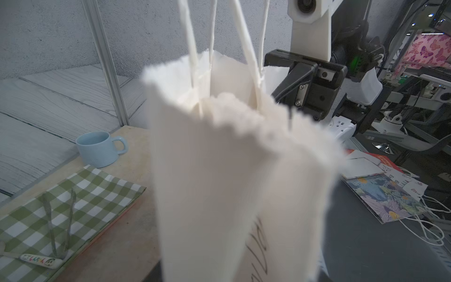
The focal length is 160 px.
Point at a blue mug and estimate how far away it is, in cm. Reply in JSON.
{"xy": [99, 153], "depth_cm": 49.1}
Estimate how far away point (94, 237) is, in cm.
35.2
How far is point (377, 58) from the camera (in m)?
0.282
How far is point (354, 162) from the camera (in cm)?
67.7
